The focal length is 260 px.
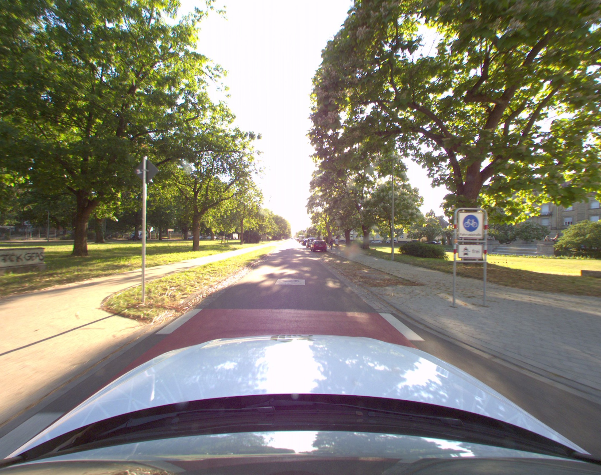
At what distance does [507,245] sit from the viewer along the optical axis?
2470 inches

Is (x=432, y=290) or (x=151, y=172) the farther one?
(x=432, y=290)

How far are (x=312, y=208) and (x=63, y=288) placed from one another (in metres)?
58.2

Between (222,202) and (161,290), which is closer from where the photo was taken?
(161,290)

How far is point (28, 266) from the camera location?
7796 mm

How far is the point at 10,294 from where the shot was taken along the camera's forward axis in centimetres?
538

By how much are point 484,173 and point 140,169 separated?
45.3ft

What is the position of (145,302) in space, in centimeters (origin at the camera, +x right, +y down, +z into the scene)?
(-336, 137, 543)

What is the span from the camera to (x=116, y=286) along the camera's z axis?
676cm

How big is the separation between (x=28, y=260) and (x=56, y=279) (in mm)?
1891

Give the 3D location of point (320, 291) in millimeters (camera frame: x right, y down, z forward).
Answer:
(537, 1507, 7441)

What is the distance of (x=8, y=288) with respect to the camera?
5753mm

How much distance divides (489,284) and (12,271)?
14866 millimetres

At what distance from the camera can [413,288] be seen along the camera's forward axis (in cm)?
812

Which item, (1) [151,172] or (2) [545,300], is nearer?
(1) [151,172]

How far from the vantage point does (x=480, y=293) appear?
296 inches

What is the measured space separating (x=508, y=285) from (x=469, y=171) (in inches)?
231

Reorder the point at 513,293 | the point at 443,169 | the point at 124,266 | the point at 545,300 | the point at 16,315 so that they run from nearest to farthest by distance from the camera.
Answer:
1. the point at 16,315
2. the point at 545,300
3. the point at 513,293
4. the point at 124,266
5. the point at 443,169

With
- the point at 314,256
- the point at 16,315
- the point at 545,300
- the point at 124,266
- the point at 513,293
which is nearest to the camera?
the point at 16,315

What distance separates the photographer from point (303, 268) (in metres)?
13.3

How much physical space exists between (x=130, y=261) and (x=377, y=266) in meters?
12.7

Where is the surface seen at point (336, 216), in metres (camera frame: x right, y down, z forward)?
(4.80, -2.75, 35.11)

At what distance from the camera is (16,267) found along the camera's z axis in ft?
24.4
